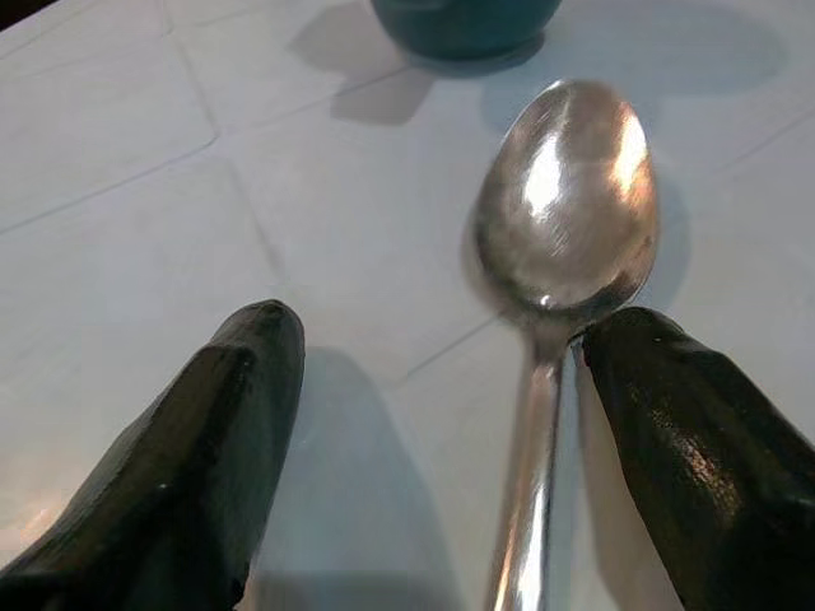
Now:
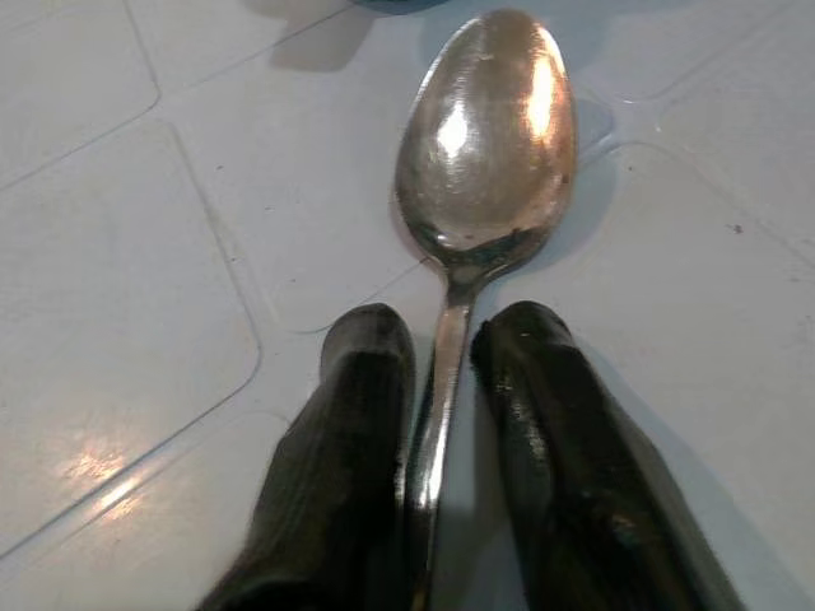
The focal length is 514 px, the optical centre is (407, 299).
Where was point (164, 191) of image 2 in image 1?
[220, 226]
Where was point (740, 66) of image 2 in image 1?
[796, 150]
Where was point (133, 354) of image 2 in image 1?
hidden
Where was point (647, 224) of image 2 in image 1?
[725, 292]
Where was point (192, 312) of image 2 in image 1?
hidden
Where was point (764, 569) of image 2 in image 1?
out of view
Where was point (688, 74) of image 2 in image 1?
[746, 153]
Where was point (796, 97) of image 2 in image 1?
out of view
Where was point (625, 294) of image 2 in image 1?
hidden
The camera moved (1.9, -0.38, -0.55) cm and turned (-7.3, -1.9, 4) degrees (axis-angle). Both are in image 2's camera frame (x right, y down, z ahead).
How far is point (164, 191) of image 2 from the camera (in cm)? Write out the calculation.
Same point in image 1: (220, 226)
Lens distortion: small
Without the rotation = (220, 226) rotated by (7.3, 1.9, -4) degrees = (228, 172)
Parallax in x = 228 - 164 = 64 px
Pixels from centre = 228 - 407 = -179 px
Depth = (focal length × move right - pixels from centre × move ahead) / parallax = (514 × 1.9 - (-179) × (-0.55)) / 64 = (976.6 - 98.45) / 64 = 878.15 / 64 = 13.7 cm
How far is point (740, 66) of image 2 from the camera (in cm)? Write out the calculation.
Same point in image 1: (796, 150)
Lens distortion: small
Without the rotation = (796, 150) rotated by (7.3, 1.9, -4) degrees = (830, 40)
Parallax in x = 830 - 740 = 90 px
Pixels from centre = 830 - 407 = 423 px
Depth = (focal length × move right - pixels from centre × move ahead) / parallax = (514 × 1.9 - 423 × (-0.55)) / 90 = (976.6 - (-232.65)) / 90 = 1209.25 / 90 = 13.4 cm
